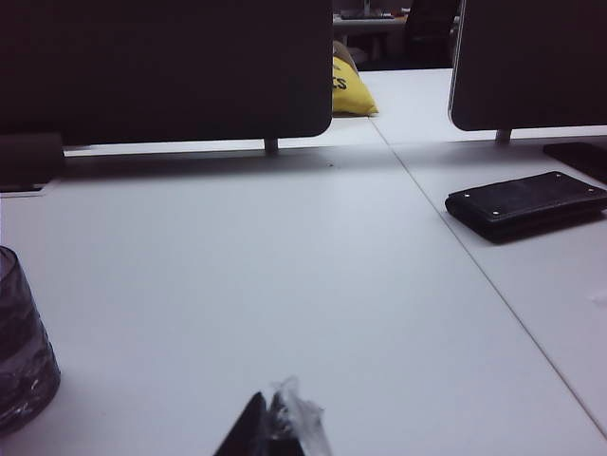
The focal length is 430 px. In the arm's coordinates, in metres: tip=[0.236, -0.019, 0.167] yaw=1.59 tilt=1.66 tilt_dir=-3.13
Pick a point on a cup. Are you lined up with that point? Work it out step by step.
Cup: pixel (21, 352)
Spot straight below the gripper: below the picture
Gap right in the picture ≈ -0.167 m
Gap up in the picture ≈ 0.123 m
Picture right, in the arm's axes = (cos(yaw), sin(yaw)) = (cos(1.59), sin(1.59)) = (-0.019, 1.000)
Picture up, in the arm's axes = (-sin(yaw), cos(yaw)) = (-1.000, -0.019)
Move = gap right · picture right + gap up · picture up = -0.167 · (-0.019, 1.000) + 0.123 · (-1.000, -0.019) = (-0.120, -0.169) m
Target = tip + move = (0.236, -0.019) + (-0.120, -0.169) = (0.116, -0.188) m
Length of the move = √((-0.120)² + (-0.169)²) = 0.207 m
Lined up (within 0.02 m)? 0.207 ≥ 0.02, so no
